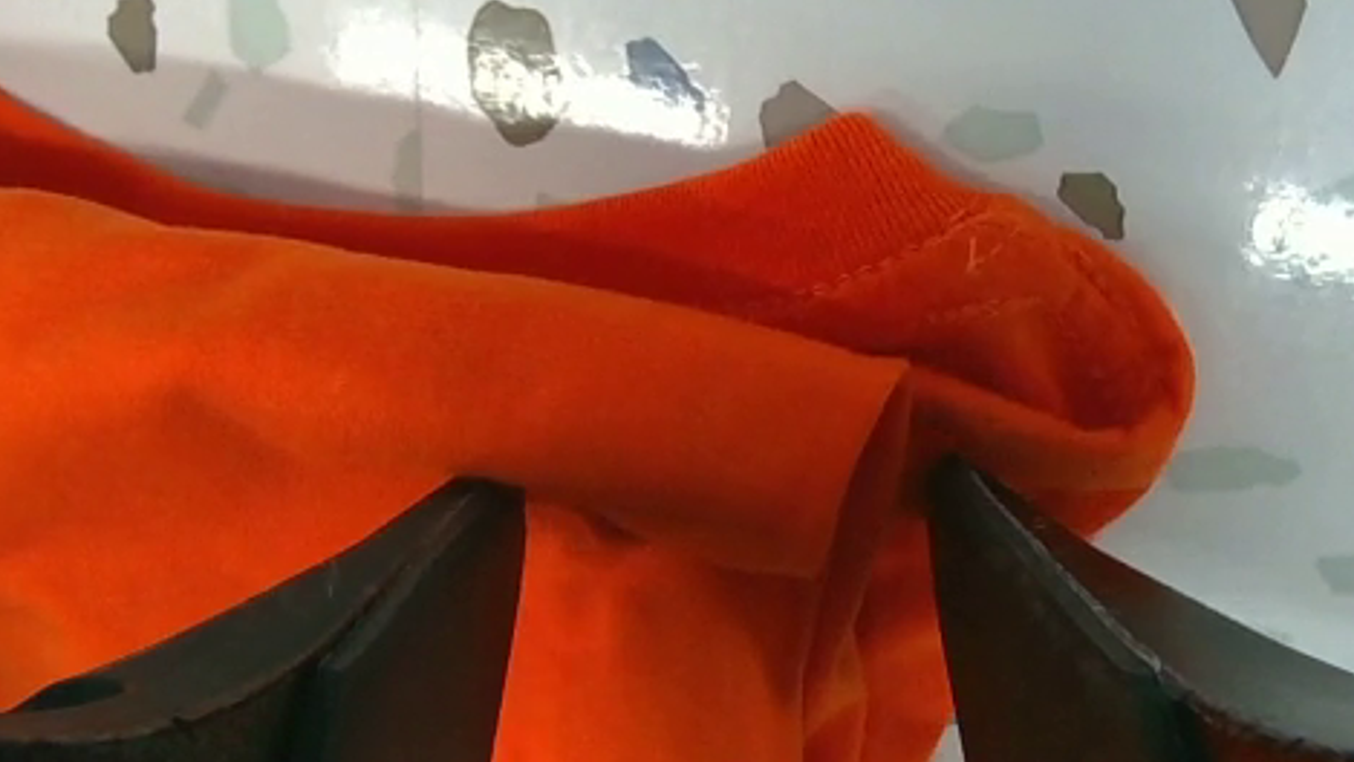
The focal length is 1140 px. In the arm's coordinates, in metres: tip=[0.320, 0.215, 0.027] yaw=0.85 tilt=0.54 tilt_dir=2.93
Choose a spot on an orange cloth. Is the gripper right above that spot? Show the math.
Orange cloth: at (96, 391)
Spot straight below the gripper: (722, 486)
Error right in the image ≈ -0.073 m
Error up in the image ≈ 0.016 m
Image right, in the arm's axes = (cos(yaw), sin(yaw)) = (cos(0.85), sin(0.85)) = (0.660, 0.751)
Image up, in the arm's axes = (-sin(yaw), cos(yaw)) = (-0.751, 0.660)
Move = error right × image right + error up × image up = -0.073 × (0.660, 0.751) + 0.016 × (-0.751, 0.660) = (-0.060, -0.044) m
New position = tip + move = (0.320, 0.215) + (-0.060, -0.044) = (0.260, 0.171) m
Distance to move = √((-0.060)² + (-0.044)²) = 0.074 m
Lined up (within 0.02 m)? 0.074 ≥ 0.02, so no
